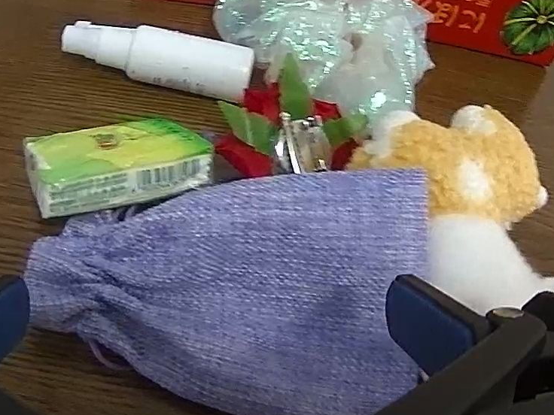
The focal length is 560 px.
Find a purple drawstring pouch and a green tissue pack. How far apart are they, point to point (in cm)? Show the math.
Purple drawstring pouch: pixel (245, 293), depth: about 18.8 cm
Green tissue pack: pixel (102, 168), depth: about 19.8 cm
Difference across the image: about 6.6 cm
Depth difference = 19.8 - 18.8 = 1.0 cm
Total distance = sqrt(difference across the image^2 + depth difference^2) = sqrt(6.6^2 + 1.0^2) = 6.7 cm
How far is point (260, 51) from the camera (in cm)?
27.1
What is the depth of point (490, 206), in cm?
19.9
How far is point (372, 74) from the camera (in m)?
0.253
